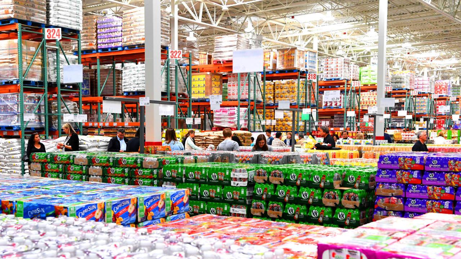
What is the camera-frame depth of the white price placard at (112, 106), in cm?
753.5
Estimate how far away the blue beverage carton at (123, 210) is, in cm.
285.2
